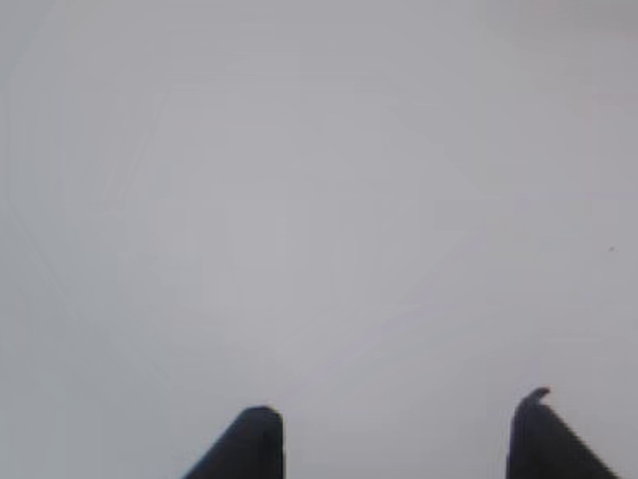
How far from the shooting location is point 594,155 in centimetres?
34.7

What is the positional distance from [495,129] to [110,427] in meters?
0.20

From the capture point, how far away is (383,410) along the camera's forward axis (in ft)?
1.08

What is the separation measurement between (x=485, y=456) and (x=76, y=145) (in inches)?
8.58

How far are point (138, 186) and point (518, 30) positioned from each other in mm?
181

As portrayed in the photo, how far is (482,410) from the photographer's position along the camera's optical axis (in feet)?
1.07

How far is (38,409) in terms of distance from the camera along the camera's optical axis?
0.34 m

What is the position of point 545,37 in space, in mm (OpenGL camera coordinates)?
(101, 91, -359)

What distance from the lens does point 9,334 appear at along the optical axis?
1.137ft

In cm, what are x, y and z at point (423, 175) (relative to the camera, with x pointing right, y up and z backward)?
(4.5, 2.8, -34.9)

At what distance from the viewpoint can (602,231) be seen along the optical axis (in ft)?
1.12

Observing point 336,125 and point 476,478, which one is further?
point 336,125

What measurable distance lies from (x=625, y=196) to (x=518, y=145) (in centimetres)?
5.1

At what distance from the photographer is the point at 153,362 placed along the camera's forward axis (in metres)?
0.34

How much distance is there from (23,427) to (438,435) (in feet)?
0.55

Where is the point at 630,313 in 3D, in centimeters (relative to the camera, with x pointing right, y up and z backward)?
(13.1, -3.1, -33.3)

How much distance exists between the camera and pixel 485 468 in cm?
32.3

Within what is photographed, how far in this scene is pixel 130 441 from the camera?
33.4 cm

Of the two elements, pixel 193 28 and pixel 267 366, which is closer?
pixel 267 366

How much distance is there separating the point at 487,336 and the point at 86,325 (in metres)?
0.17
